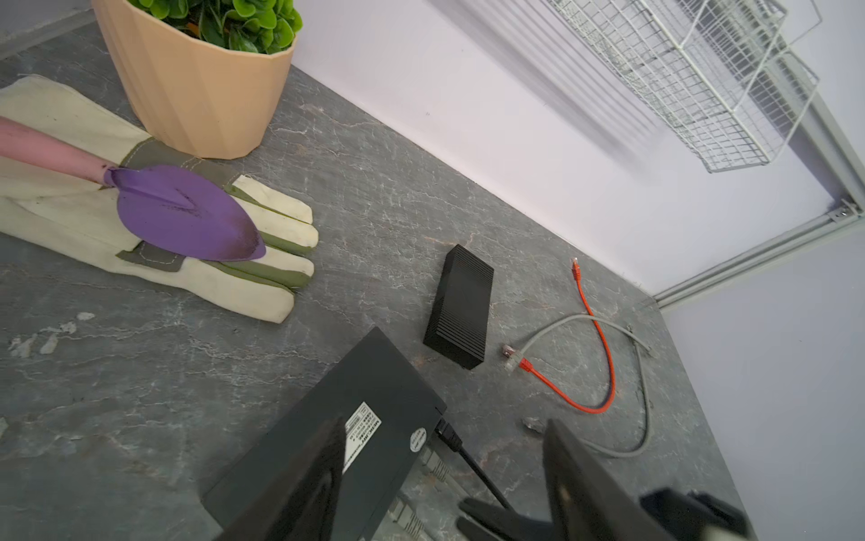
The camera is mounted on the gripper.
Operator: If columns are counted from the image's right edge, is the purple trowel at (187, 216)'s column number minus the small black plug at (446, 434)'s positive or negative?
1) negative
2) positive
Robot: 2
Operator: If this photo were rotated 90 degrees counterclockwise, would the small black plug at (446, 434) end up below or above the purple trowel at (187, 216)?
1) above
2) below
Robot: 1
